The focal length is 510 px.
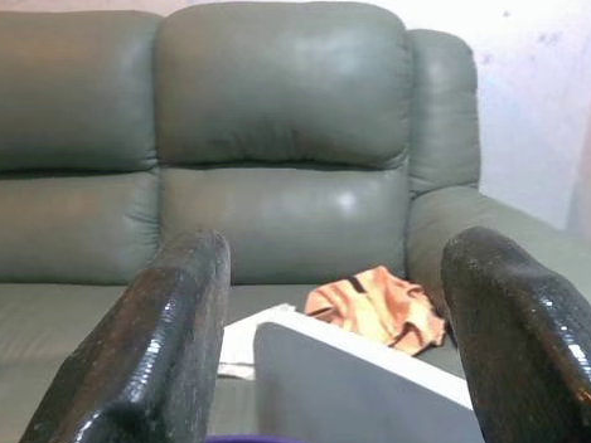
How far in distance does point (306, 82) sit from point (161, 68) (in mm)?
299

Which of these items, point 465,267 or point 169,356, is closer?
point 169,356

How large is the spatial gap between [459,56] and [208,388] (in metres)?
1.170

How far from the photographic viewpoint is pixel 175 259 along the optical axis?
0.080 meters

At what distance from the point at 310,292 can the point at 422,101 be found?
0.467 m

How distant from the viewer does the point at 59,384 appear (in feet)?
0.198

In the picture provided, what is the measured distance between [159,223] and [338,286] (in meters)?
0.403

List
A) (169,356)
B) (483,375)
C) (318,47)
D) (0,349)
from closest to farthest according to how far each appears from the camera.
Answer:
(169,356)
(483,375)
(0,349)
(318,47)

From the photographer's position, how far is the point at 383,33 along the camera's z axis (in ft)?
3.432

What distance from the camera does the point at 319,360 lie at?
488 millimetres

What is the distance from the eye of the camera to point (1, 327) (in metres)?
0.873

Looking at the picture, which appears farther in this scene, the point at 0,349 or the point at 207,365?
the point at 0,349

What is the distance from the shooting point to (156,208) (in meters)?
1.062

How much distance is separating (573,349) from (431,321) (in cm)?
79.8

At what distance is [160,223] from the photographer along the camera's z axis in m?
1.055

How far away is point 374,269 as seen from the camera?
959 millimetres

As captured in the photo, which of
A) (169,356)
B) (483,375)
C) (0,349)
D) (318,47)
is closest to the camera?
(169,356)

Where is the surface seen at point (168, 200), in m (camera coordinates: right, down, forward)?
(-0.263, -0.043, 1.053)

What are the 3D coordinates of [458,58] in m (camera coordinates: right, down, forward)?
(0.355, -0.357, 1.113)

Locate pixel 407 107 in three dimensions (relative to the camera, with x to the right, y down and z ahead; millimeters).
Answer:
(232, -237, 1057)

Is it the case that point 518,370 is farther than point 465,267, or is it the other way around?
point 465,267

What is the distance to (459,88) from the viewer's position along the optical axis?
109.2cm

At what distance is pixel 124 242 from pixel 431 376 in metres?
0.769
